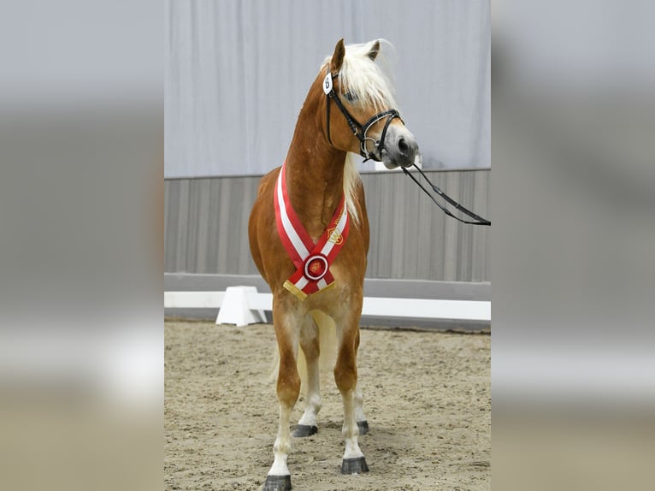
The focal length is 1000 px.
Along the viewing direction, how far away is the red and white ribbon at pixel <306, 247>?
The red and white ribbon at pixel <306, 247> sits 342.1cm from the camera.

